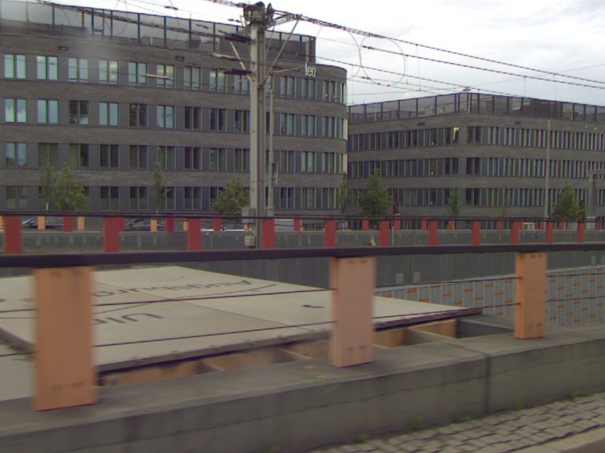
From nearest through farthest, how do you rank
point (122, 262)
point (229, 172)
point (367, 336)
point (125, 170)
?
1. point (367, 336)
2. point (122, 262)
3. point (125, 170)
4. point (229, 172)

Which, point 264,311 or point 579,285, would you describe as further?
point 579,285

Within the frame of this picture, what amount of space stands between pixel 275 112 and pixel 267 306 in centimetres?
6113

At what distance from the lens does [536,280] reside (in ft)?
18.9

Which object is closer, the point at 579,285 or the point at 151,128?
the point at 579,285

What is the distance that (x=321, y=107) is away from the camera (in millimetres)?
70488

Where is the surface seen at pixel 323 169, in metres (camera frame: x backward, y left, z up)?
(-70.94, -1.99, 5.84)

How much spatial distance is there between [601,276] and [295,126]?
4600 centimetres

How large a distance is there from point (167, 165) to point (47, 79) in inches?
510

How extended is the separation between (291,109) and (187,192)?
44.5 ft

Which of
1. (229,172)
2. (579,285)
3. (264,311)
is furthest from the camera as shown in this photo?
(229,172)

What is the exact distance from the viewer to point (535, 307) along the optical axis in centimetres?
580

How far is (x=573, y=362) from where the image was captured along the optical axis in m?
5.85

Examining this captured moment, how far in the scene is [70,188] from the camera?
52069 mm

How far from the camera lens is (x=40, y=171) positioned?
45021mm

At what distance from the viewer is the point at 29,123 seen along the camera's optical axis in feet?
177

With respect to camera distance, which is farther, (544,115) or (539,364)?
(544,115)

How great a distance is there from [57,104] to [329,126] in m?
29.4

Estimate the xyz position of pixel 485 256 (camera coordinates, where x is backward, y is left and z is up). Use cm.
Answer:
(-2097, -546, -89)

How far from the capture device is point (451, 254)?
19.9m

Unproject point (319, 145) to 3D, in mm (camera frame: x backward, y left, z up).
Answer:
(-70548, -1649, 8223)

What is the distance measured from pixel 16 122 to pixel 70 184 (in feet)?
25.5

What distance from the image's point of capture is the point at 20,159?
53776mm
